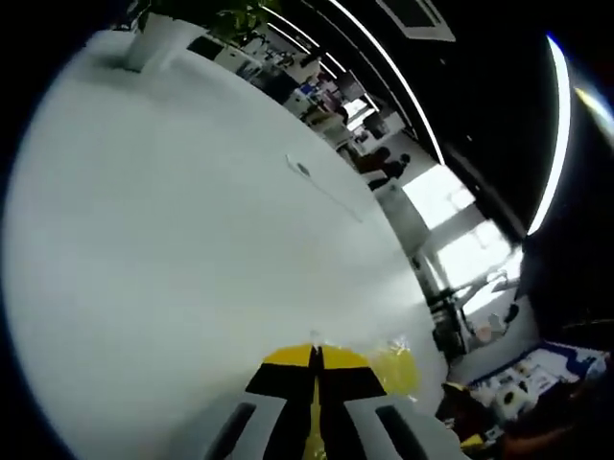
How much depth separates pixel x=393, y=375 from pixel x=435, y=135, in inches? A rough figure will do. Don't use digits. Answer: One hundred thirty-nine inches.
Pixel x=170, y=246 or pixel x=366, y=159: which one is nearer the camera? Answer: Pixel x=170, y=246.
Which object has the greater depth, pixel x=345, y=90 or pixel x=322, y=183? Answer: Pixel x=345, y=90.
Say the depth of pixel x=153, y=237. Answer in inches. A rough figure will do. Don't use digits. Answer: Five inches.
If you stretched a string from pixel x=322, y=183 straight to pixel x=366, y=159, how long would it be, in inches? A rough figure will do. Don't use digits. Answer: One hundred fifteen inches.
